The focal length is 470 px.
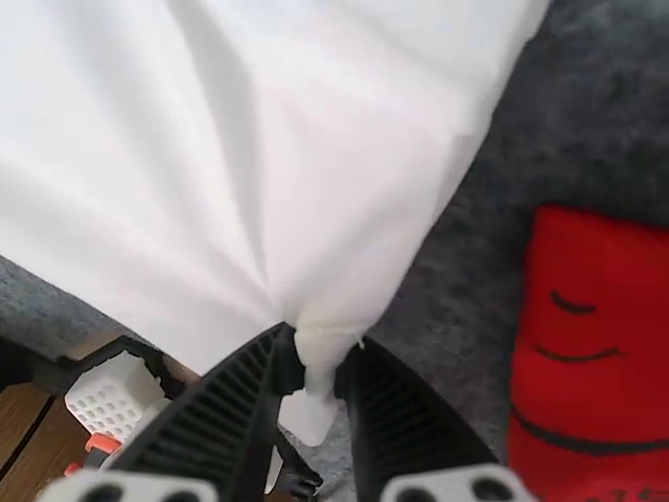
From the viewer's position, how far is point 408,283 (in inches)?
5.59

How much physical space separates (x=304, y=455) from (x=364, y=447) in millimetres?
163

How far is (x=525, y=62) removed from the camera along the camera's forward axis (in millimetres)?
93

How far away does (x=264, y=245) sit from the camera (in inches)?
5.08

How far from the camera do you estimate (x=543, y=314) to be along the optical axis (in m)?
0.108

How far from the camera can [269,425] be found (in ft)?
0.330

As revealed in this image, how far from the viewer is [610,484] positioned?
0.117 m

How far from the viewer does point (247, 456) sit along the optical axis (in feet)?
0.278

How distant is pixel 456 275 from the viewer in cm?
13.5

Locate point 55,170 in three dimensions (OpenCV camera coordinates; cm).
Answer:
(-8.3, -2.3, 13.7)

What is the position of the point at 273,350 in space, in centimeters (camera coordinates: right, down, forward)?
(-1.7, 2.4, 11.2)

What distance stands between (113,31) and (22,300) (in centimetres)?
15.9

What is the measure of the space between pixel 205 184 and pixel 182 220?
16 mm

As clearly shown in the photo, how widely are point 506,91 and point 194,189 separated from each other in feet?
0.263

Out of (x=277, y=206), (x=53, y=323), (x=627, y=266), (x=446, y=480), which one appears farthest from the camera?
(x=53, y=323)

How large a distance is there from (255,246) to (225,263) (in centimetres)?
1.4

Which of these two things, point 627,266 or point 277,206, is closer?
point 627,266

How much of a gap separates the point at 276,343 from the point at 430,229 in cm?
5.0

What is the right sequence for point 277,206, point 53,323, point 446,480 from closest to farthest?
1. point 446,480
2. point 277,206
3. point 53,323

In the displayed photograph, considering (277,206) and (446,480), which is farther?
(277,206)

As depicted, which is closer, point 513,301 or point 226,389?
point 226,389

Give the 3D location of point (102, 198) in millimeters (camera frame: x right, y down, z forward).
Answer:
(-70, -16, 138)

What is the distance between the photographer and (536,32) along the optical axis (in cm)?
8.9
